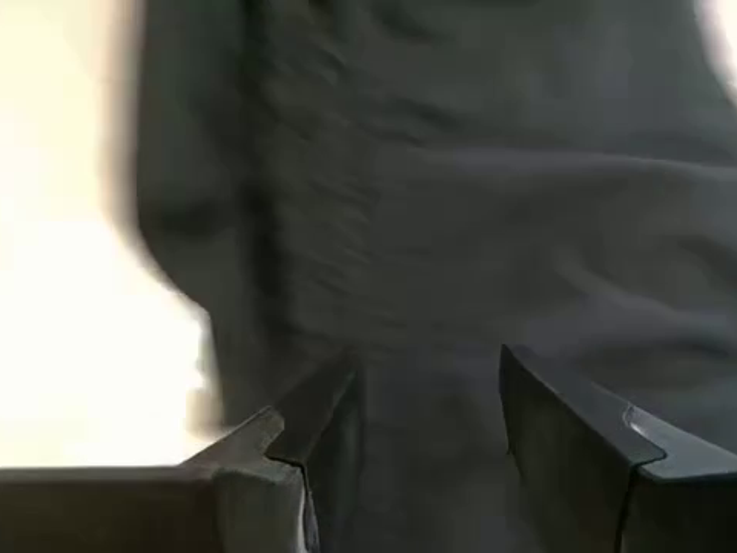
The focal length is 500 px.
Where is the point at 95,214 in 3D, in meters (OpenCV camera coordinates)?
(-0.105, -0.024, 0.196)

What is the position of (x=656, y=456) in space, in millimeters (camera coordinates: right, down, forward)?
(35, 22, 58)

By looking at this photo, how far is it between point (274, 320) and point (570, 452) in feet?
0.44

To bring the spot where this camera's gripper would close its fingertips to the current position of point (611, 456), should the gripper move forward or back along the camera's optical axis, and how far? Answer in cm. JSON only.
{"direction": "back", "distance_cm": 4.8}

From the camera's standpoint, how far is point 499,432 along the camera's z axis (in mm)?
184

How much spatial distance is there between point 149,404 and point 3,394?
49 millimetres

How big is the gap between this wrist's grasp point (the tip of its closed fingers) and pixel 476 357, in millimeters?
87

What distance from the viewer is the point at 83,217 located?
195mm

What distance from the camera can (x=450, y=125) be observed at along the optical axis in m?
0.21

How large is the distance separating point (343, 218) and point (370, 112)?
0.05m

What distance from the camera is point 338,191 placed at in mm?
201

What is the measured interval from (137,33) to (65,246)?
0.10 metres

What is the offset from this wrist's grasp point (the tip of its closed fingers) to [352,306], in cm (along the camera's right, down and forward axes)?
(-2.0, -0.9, 8.2)

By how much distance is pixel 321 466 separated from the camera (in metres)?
0.07

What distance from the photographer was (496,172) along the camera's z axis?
0.683 ft

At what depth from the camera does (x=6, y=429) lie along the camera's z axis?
17.4 centimetres

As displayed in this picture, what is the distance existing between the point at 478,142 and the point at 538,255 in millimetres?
55

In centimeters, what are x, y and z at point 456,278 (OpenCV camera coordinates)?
(3.5, 0.1, 19.8)

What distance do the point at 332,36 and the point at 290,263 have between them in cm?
10.2

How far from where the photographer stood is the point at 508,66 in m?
0.22

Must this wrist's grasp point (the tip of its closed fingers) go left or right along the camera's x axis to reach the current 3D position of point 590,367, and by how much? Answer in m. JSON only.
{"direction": "right", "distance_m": 0.074}

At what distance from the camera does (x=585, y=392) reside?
79mm
